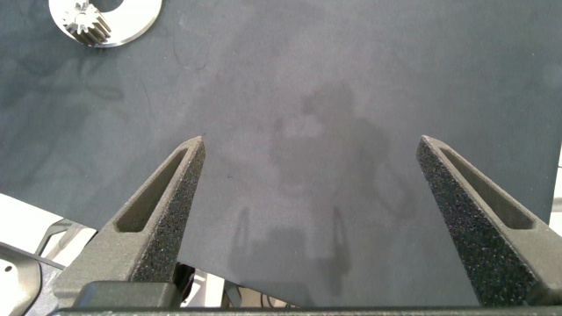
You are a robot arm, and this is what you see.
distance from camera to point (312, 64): 358mm
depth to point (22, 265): 347mm
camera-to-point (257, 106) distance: 346mm
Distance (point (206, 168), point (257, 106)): 95mm
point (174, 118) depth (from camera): 341mm
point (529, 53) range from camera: 366mm
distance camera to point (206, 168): 330mm
